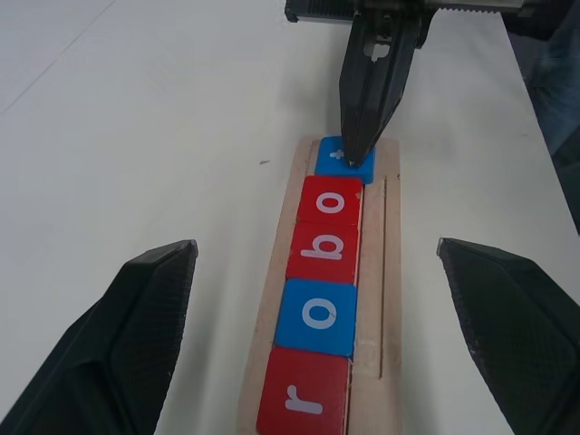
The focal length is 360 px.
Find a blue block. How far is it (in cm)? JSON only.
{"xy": [319, 308], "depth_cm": 13.3}
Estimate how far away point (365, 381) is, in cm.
12.0
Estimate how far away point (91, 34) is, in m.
0.339
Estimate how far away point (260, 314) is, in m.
0.140
